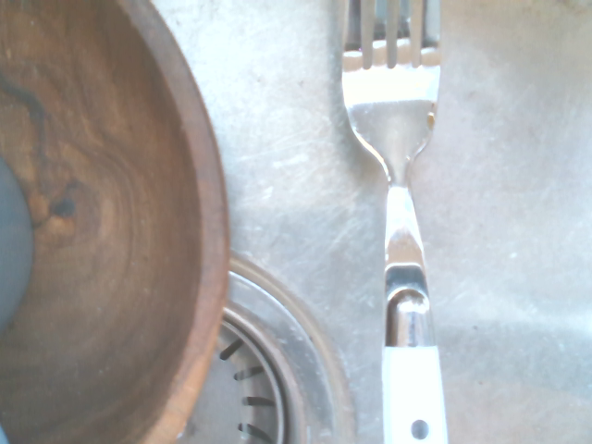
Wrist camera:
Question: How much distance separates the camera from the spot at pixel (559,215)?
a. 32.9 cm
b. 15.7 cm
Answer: b.

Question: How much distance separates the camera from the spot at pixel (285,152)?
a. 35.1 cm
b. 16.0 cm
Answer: b.

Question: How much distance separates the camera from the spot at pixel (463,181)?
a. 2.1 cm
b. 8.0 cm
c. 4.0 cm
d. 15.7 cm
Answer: d.

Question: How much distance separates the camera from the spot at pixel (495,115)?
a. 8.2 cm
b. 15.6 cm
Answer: b.

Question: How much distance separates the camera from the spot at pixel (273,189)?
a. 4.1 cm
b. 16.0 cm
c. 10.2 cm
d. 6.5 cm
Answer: b.

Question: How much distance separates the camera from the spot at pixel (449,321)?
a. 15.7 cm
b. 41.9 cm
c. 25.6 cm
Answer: a.

